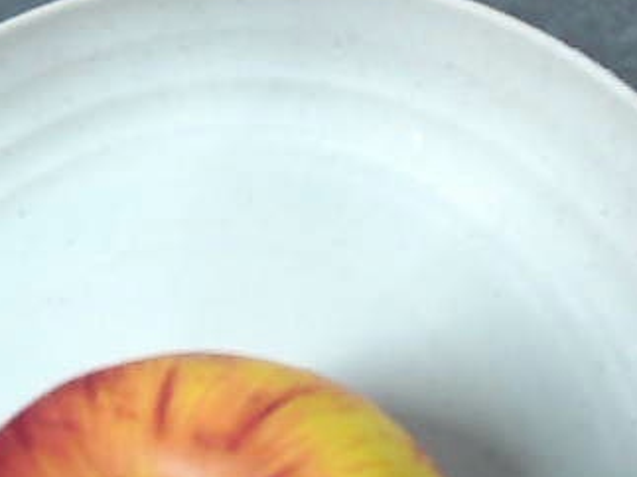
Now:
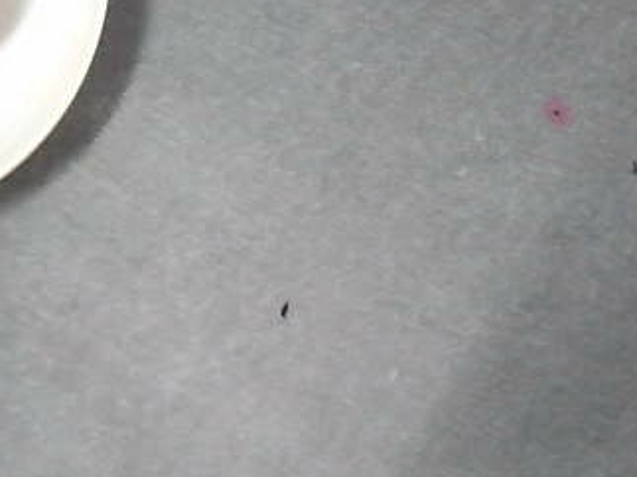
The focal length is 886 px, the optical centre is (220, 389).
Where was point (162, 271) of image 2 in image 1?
out of view
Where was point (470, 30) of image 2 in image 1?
out of view
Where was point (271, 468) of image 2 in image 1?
out of view
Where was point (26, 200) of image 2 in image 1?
out of view
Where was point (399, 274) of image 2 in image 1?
out of view
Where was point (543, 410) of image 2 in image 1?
out of view
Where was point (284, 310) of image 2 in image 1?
out of view
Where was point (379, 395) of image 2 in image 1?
out of view
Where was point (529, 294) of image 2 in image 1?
out of view
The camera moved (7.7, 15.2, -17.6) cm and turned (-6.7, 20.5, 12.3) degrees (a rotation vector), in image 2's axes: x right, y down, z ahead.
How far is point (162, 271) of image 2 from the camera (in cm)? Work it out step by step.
Match in image 1: out of view, so can't triangulate
Depth ≈ 33.0 cm
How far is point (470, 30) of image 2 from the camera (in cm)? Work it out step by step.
Match in image 1: out of view, so can't triangulate
Depth ≈ 35.0 cm
